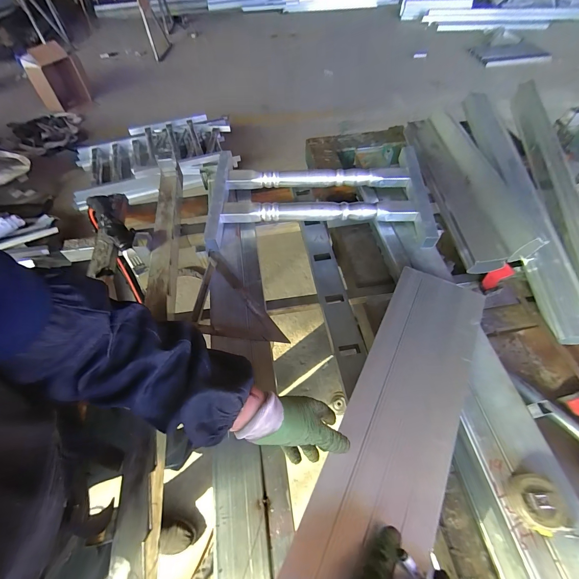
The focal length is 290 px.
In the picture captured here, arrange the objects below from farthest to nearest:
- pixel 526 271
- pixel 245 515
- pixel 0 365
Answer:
pixel 526 271, pixel 245 515, pixel 0 365

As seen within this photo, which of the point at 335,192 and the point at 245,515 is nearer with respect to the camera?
the point at 245,515

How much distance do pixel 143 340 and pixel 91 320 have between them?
60 mm

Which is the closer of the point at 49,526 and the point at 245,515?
the point at 49,526

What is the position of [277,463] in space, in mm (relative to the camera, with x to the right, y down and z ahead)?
(-19, 275, 464)

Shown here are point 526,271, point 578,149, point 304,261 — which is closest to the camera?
point 526,271

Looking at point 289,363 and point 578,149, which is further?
point 289,363

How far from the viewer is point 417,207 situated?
70.7cm

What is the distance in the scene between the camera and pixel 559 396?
1.896 ft

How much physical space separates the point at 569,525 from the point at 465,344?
259 mm

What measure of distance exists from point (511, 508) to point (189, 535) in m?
1.063

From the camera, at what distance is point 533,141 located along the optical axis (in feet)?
2.849

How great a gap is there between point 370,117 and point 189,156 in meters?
1.287

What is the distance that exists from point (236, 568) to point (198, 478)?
0.881m

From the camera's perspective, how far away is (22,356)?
26.0 cm

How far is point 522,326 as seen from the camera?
0.681m

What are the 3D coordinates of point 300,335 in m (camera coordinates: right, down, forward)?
(0.056, 0.225, 1.435)

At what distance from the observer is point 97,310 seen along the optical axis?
0.305 metres

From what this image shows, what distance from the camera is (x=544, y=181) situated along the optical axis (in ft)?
2.765

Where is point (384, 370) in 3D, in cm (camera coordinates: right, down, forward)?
(16.5, 14.1, 51.2)

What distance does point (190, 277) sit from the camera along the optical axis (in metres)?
1.616

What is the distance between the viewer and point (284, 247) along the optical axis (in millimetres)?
1676

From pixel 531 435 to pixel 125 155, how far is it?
8.143ft
